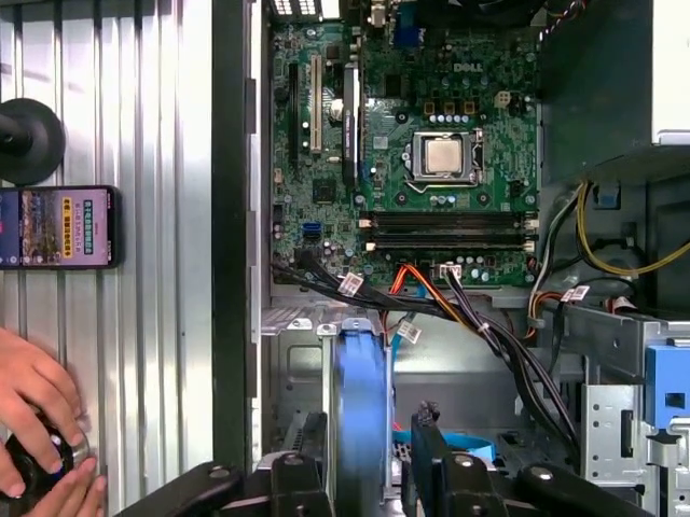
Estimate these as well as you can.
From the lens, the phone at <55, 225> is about 40.4 cm away.
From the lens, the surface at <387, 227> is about 38.5 cm away.
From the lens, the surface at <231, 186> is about 23.8 cm away.
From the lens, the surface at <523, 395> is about 29.7 cm away.
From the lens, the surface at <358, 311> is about 31.6 cm away.
